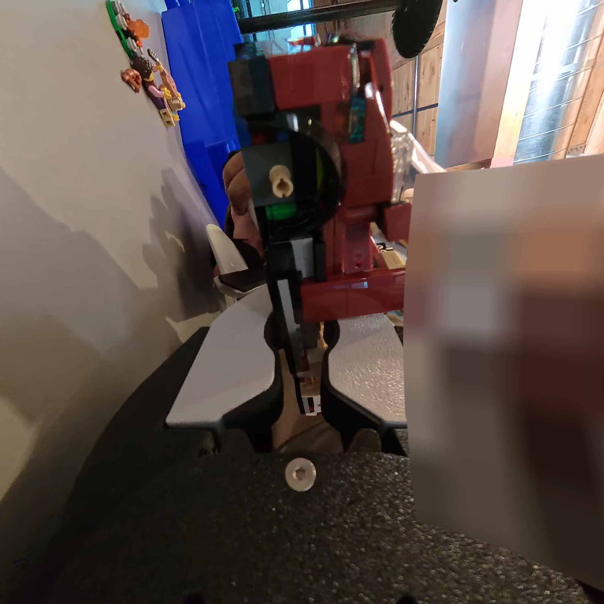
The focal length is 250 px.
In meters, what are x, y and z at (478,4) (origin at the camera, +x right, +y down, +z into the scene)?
(1.129, -1.910, 1.625)

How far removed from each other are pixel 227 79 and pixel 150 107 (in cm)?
16.1

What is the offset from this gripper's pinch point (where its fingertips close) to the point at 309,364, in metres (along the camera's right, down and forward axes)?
(0.004, 0.037, -0.033)

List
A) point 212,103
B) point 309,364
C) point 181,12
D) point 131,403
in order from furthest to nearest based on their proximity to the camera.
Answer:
point 181,12
point 212,103
point 309,364
point 131,403

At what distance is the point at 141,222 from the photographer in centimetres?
14.5

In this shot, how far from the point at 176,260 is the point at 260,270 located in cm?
6.1

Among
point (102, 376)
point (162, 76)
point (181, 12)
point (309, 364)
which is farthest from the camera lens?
point (181, 12)

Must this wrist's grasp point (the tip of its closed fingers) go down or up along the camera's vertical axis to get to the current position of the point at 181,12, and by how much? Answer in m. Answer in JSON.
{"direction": "up", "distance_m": 0.412}

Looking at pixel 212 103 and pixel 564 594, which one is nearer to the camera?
pixel 564 594

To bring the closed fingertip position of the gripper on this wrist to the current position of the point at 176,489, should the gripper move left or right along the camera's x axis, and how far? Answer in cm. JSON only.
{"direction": "left", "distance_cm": 2.3}

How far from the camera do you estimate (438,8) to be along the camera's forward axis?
1.107 m

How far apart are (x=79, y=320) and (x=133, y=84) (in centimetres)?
19.2

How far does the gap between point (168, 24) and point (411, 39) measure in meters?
1.498

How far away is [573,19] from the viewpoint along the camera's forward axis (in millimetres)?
1247

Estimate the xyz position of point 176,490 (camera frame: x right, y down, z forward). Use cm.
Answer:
(-2.3, 3.5, 4.7)

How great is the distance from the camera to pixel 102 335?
9.2 cm

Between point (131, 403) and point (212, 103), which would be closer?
point (131, 403)

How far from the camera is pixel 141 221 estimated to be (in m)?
0.146

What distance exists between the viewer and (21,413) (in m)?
0.060

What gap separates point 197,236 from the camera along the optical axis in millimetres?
262

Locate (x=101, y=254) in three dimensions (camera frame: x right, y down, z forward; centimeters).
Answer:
(-8.2, -1.9, 10.3)

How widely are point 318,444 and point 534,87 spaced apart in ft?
7.289

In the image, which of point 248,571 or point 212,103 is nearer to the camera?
point 248,571

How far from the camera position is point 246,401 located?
0.221ft

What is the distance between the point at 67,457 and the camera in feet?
0.224

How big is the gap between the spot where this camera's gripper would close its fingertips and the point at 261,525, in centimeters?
11.2
